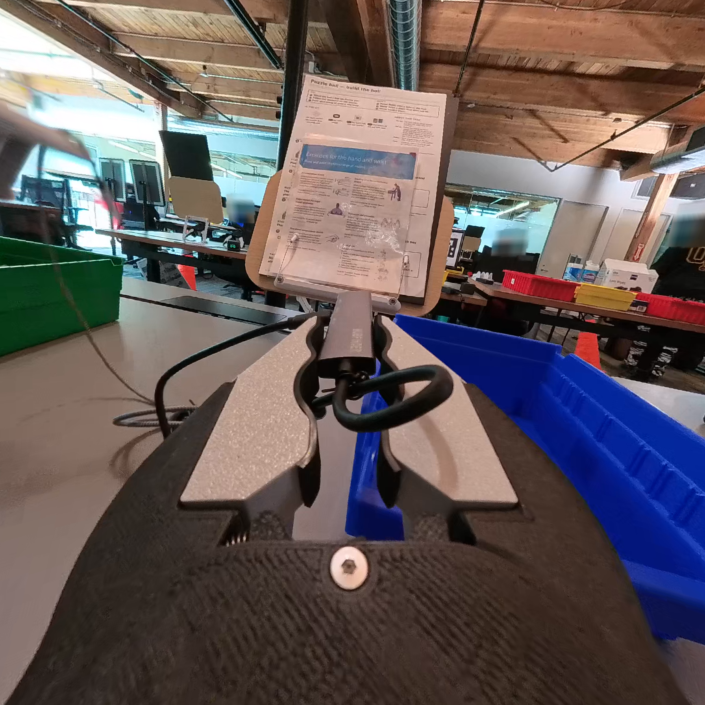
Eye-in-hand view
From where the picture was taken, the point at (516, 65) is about 428.1cm away.
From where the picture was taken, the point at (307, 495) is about 7.7cm away.
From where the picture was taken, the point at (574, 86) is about 429.1cm away.
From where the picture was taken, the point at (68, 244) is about 350.7cm away.
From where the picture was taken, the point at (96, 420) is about 28.1cm away.
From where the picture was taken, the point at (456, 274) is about 252.8cm away.
